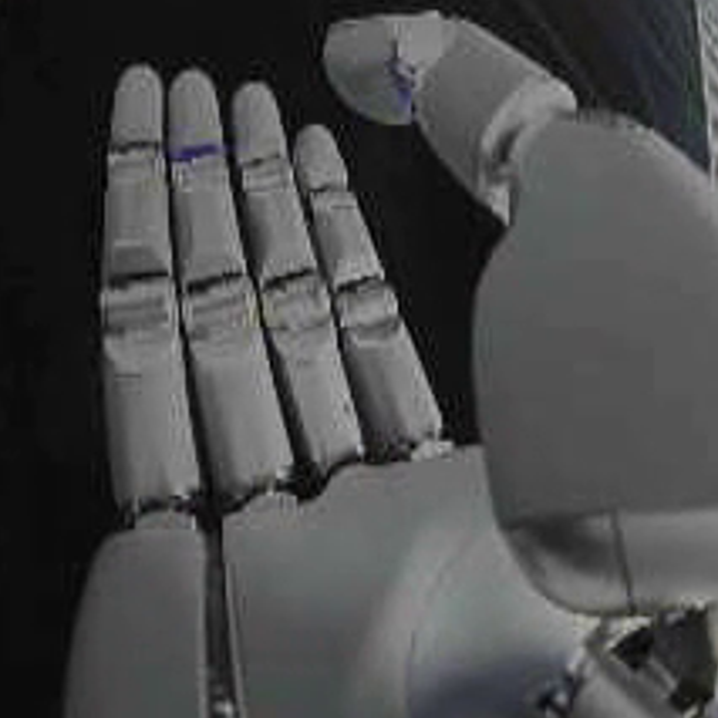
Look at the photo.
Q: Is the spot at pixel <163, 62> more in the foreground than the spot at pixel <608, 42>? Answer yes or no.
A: Yes.
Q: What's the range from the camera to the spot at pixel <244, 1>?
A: 550 mm.
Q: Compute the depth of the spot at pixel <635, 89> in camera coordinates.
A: 1051 mm.
